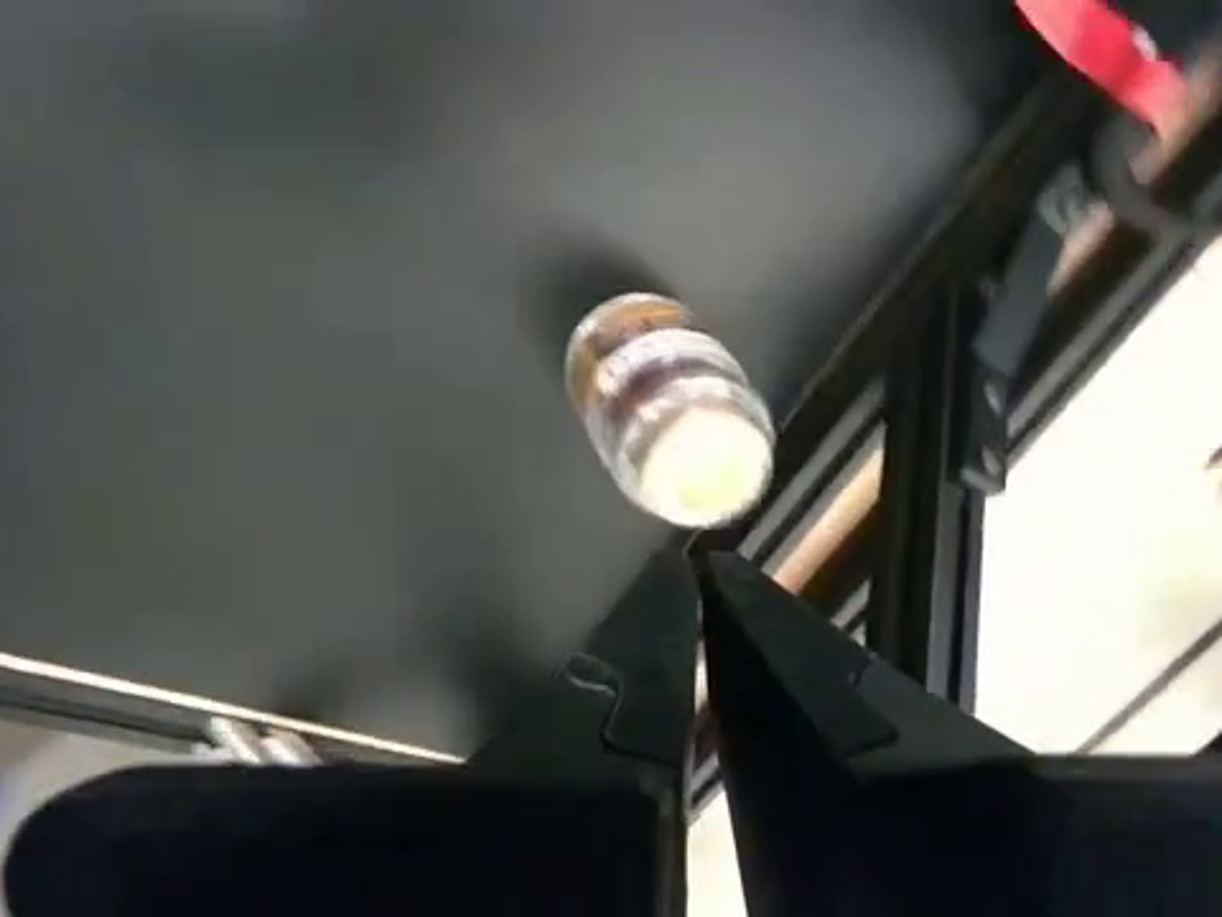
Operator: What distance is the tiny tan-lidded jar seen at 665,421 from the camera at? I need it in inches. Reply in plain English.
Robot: Looks like 7.4 inches.
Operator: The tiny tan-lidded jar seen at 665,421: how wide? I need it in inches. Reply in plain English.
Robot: It's about 1.6 inches across.
